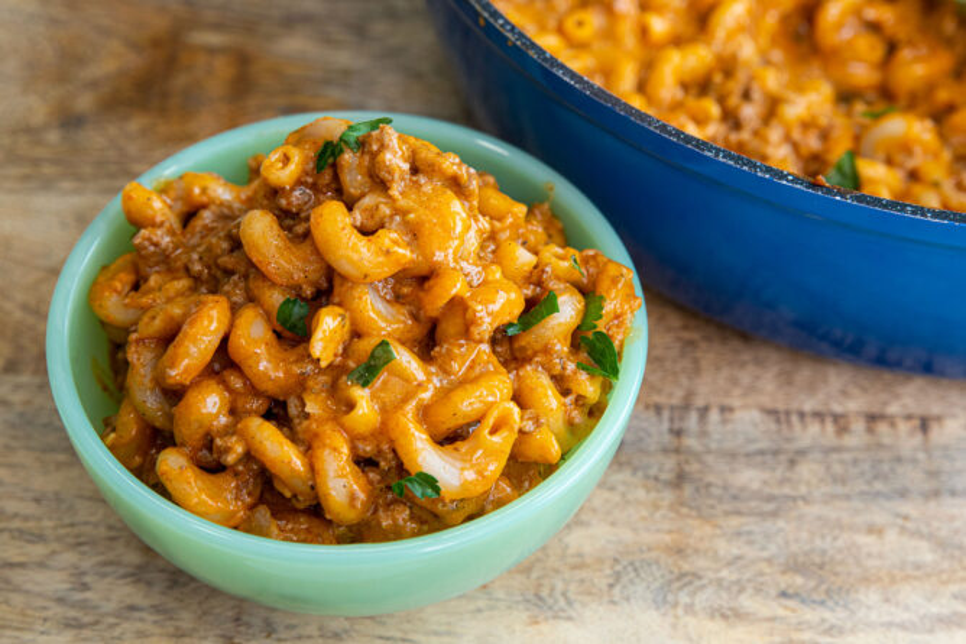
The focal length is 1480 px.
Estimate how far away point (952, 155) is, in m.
0.414
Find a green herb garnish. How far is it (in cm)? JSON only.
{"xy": [347, 141], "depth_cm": 32.5}
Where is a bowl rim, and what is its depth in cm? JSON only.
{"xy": [336, 553], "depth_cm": 29.9}
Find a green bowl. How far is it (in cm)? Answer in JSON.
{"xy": [328, 563], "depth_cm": 29.8}
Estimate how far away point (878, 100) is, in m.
0.434
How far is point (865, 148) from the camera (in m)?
0.411
